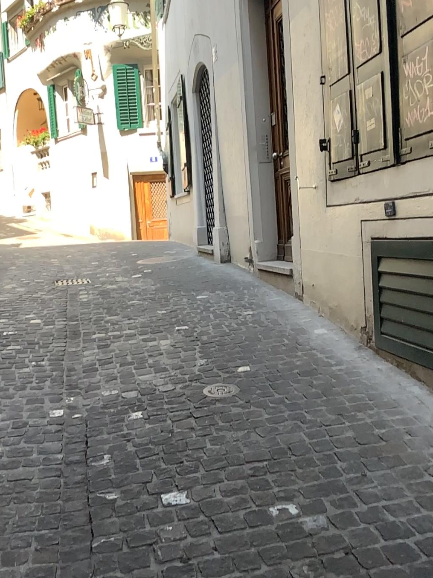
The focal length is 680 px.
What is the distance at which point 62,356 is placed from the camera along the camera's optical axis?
171 inches

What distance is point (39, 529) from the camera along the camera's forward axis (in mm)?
2385

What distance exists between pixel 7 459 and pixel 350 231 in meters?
2.44

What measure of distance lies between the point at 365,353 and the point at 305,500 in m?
1.77

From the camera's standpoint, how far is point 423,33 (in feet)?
9.99

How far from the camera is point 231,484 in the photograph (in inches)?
103

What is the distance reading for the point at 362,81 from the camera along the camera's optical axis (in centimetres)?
384

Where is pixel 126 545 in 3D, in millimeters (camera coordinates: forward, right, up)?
(2276, -302, -855)

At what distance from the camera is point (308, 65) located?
4.82m

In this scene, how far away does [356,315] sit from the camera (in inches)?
170

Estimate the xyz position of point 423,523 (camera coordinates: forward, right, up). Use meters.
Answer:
(2.27, 0.68, -0.77)

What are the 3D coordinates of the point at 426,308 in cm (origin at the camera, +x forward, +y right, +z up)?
(336, 102, -10)

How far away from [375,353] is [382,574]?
2102mm

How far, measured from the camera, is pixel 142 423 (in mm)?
3248

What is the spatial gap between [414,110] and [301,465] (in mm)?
1713

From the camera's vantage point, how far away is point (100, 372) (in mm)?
4004

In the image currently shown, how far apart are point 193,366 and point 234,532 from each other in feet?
5.74
